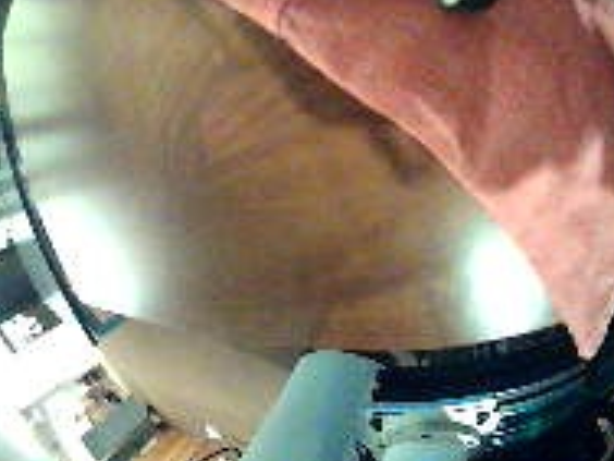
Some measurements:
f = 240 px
Q: Which would the camera see as farther away: pixel (256,426) or pixel (373,325)?
A: pixel (256,426)
Q: How far is pixel (269,312) from where the picture was taken?
A: about 0.137 meters
Q: Along the viewing direction, how far away is pixel (289,328)?
A: about 0.137 meters
